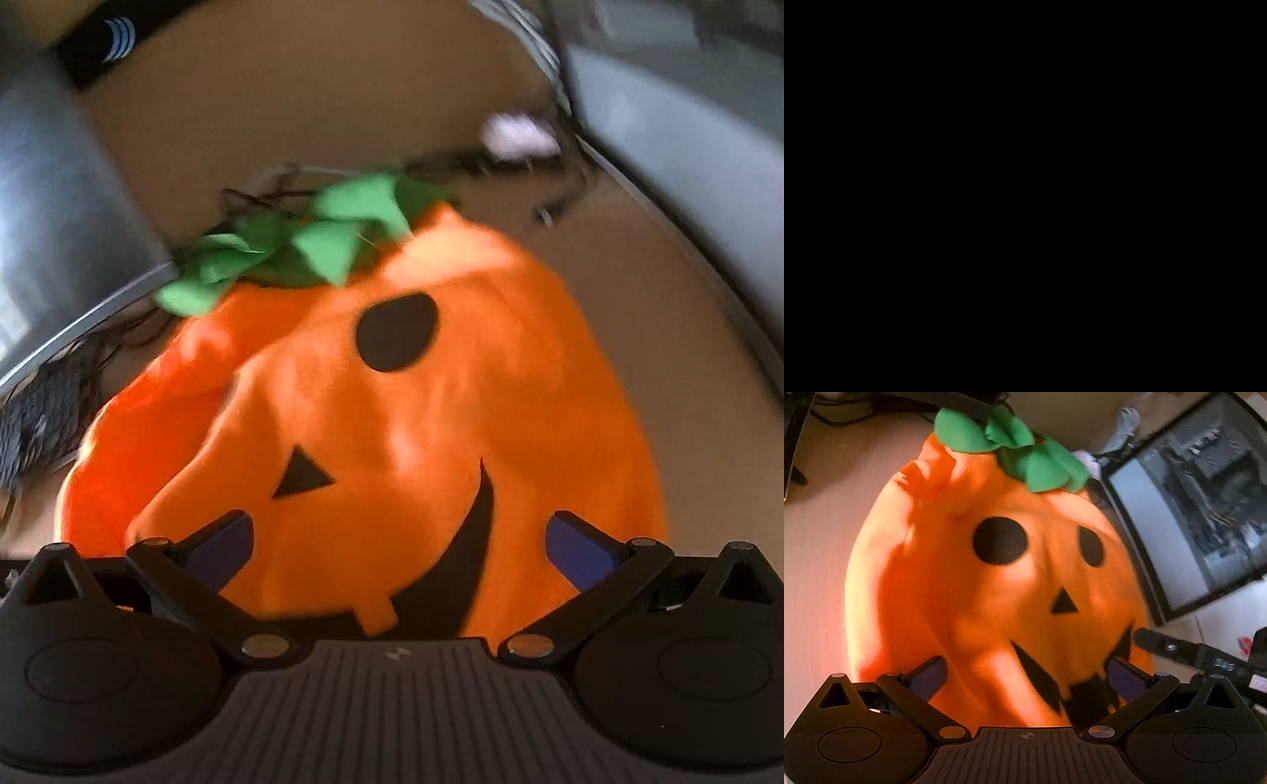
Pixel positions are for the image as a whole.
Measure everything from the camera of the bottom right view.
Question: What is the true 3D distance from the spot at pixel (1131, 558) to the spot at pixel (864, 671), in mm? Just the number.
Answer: 471

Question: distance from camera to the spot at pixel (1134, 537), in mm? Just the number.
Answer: 457

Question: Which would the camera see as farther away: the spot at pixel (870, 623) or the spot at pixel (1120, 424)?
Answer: spot at pixel (1120, 424)

